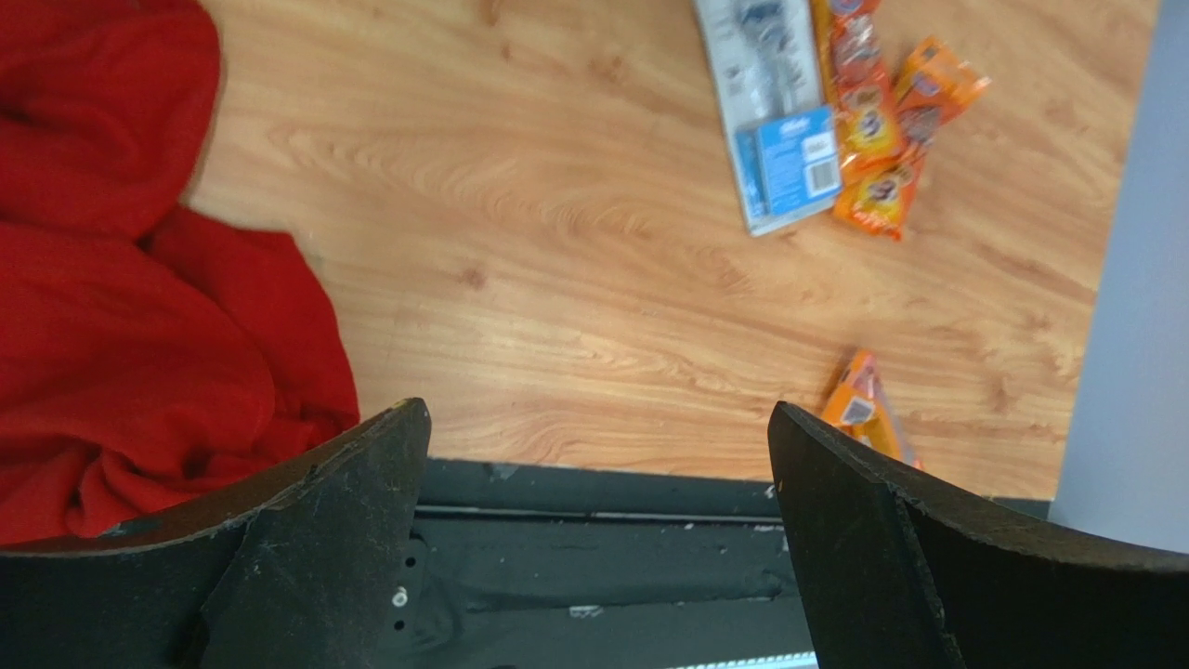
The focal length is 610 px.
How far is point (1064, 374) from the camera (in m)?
0.711
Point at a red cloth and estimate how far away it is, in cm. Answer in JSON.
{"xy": [175, 370], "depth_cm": 26.5}
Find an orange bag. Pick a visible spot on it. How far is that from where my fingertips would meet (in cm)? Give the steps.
Where the fingertips would meet: at (600, 417), depth ≈ 14.9 cm
Orange bag: at (939, 85), depth ≈ 51.9 cm
Forward = object depth − fingertip depth = 51.9 − 14.9 = 37.0 cm
Right of the fingertips ≈ 29.3 cm
Down from the fingertips ≈ -24.1 cm
Distance = √(forward² + right² + down²) = √(37.0² + 29.3² + (-24.1)²) = 53.0 cm
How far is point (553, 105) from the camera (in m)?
0.391
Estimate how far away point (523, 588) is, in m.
0.412
